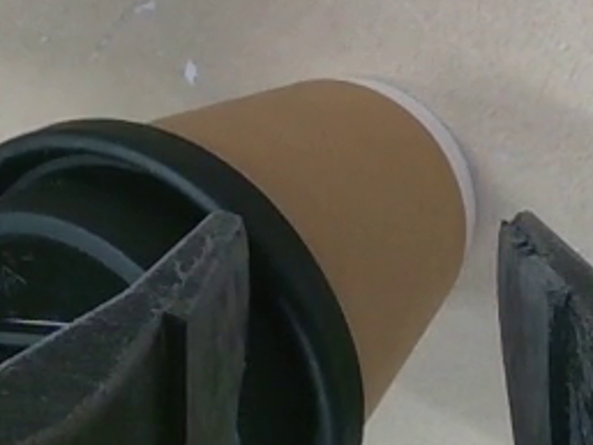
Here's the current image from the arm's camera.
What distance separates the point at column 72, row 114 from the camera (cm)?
Looks like 30.3 cm.

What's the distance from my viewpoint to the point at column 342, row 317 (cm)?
Estimated at 16.2 cm.

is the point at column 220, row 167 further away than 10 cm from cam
yes

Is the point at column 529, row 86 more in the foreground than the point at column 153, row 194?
no

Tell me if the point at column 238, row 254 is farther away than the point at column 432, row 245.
no

